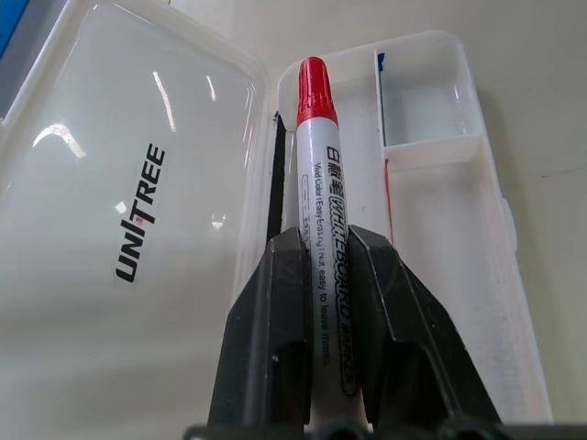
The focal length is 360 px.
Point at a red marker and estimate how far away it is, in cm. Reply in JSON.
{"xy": [317, 120], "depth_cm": 10.5}
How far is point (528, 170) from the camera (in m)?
0.14
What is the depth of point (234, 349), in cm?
6.2
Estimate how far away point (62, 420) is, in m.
0.10
